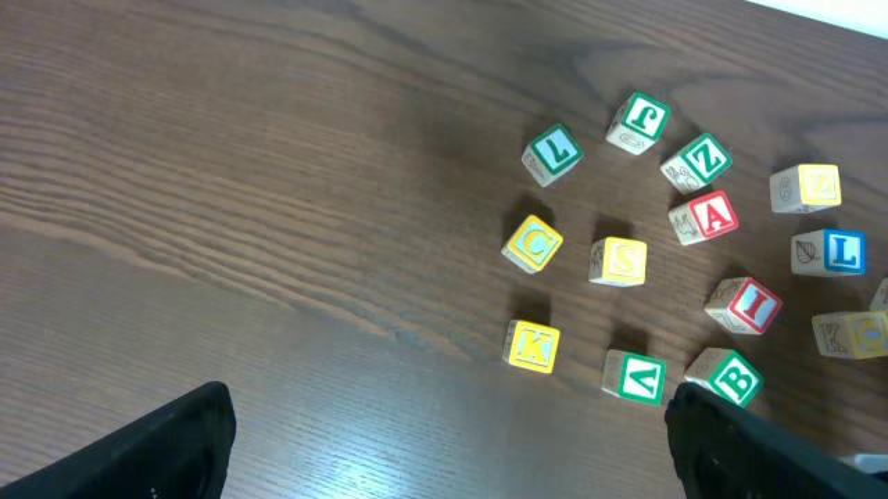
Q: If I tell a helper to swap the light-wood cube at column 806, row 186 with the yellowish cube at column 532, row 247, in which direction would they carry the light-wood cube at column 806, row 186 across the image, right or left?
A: Left.
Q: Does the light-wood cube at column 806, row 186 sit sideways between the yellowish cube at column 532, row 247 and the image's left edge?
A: No.
